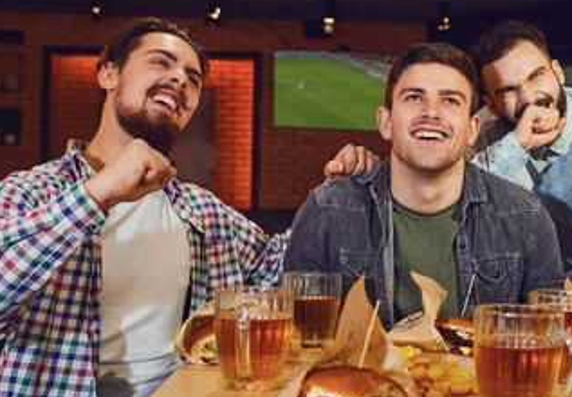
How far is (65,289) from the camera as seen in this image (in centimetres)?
174

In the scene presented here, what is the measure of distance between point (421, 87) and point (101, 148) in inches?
33.2

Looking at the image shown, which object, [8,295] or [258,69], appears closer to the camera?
[8,295]

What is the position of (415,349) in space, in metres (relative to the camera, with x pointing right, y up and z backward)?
(0.22, -0.26, -1.33)

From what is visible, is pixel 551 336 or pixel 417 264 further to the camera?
pixel 417 264

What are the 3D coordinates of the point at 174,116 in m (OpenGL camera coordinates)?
(-0.29, 0.21, -2.10)

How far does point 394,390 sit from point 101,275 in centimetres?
105

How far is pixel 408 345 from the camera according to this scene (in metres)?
1.37

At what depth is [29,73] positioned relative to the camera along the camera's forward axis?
8415mm

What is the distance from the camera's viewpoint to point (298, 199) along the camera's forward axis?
832 centimetres

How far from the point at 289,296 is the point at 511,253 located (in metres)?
0.87

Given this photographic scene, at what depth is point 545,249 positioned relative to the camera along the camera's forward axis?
194cm

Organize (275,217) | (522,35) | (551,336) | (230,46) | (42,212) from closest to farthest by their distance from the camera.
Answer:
(551,336) → (42,212) → (522,35) → (275,217) → (230,46)

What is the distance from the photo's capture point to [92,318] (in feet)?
5.75

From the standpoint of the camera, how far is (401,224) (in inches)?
78.7

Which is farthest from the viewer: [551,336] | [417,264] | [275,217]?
[275,217]

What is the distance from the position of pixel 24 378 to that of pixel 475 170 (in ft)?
3.89

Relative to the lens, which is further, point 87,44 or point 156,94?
point 87,44

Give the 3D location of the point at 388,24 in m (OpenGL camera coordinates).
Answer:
(1.10, 1.86, -8.25)

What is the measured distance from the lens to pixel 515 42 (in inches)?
99.6

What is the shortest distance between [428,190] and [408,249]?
16 cm

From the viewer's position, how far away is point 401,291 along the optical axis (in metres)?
1.93

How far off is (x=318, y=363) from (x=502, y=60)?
6.05 ft
